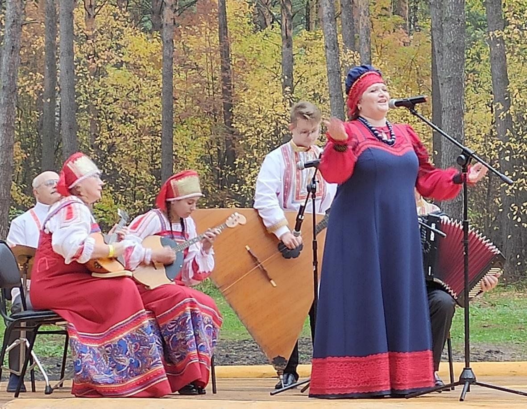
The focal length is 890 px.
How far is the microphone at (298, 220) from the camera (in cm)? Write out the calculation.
Edges: (302, 203), (296, 236)
True span across the line of sight ≈ 18.3 cm
Apparent span = √((302 − 296)² + (236 − 203)²) = 34 px
Depth = focal length × true span ÷ apparent span = 890 × 18.3 ÷ 34 = 479.0 cm
